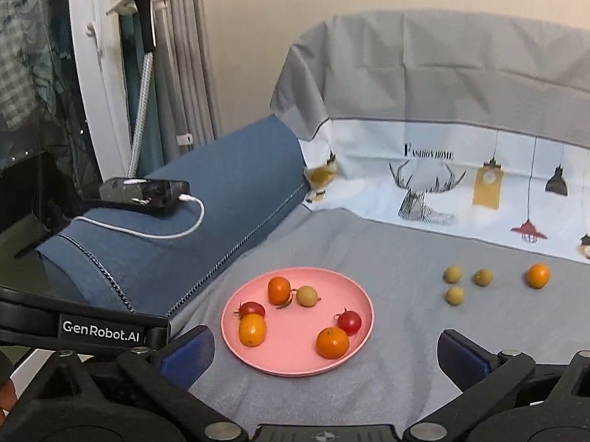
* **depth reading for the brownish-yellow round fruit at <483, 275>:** 50.1 cm
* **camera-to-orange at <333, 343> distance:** 39.5 cm
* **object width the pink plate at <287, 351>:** 19.6 cm
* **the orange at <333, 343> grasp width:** 3.8 cm
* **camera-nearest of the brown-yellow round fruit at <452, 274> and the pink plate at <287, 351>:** The pink plate
